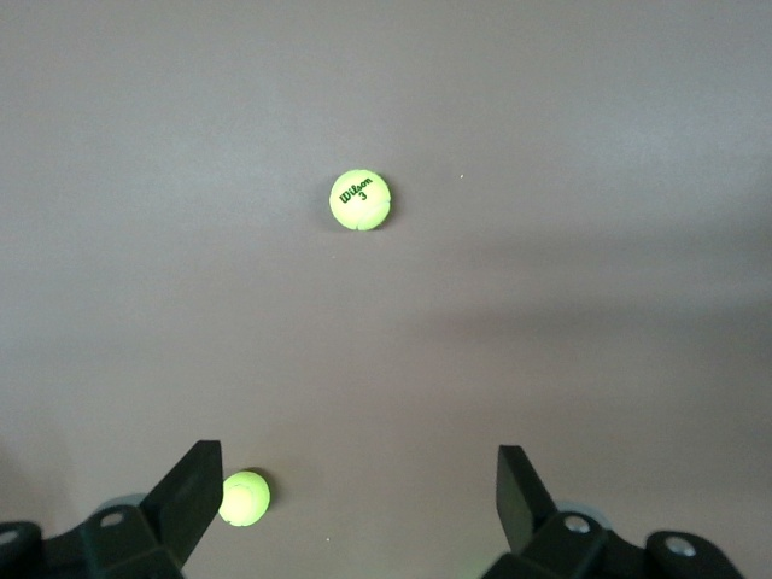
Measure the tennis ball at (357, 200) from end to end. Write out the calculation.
Actual span ≈ 6.7 cm
Edges: (329, 200), (390, 200)
Span in pixels = 390 - 329 = 61 px
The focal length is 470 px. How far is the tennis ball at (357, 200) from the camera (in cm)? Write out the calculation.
Distance = focal length * actual span / span in pixels = 470 * 6.7 / 61 = 51.6 cm
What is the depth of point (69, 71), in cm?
55.1
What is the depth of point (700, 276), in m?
0.57
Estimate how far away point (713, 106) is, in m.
0.54
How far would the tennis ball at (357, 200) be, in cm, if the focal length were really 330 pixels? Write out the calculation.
Distance = focal length * actual span / span in pixels = 330 * 6.7 / 61 = 36.2 cm
